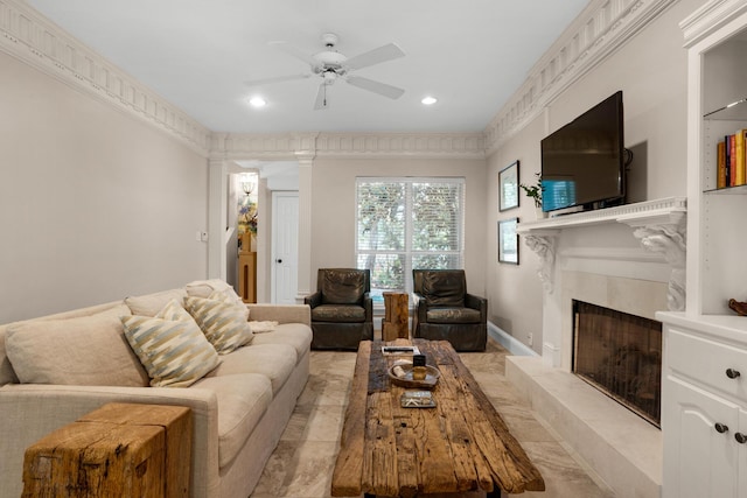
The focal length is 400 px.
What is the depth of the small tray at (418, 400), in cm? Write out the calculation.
Edge pixels: (400, 399), (434, 399)
Physical size ~ 16.3 cm
Apparent size = 434 - 400 = 34 px
Distance = focal length * physical size / apparent size = 400 * 16.3 / 34 = 191.8 cm
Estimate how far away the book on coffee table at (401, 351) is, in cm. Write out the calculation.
Edge pixels: (381, 350), (419, 351)
Physical size ~ 27.6 cm
Apparent size = sqrt((419 - 381)**2 + (351 - 350)**2) = 38 px
Distance = focal length * physical size / apparent size = 400 * 27.6 / 38 = 290.5 cm
